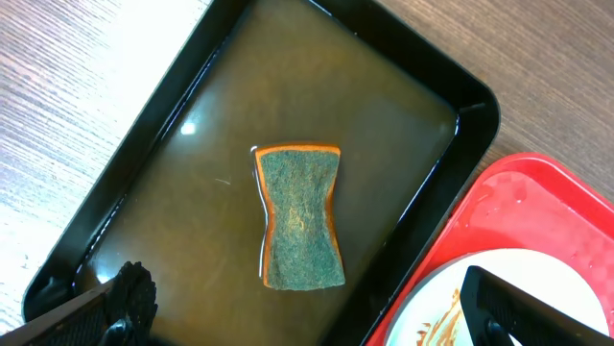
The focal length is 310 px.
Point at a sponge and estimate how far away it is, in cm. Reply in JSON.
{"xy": [299, 216], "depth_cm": 19.3}
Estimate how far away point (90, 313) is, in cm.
7.0
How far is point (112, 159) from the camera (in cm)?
17.5
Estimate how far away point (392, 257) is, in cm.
21.9
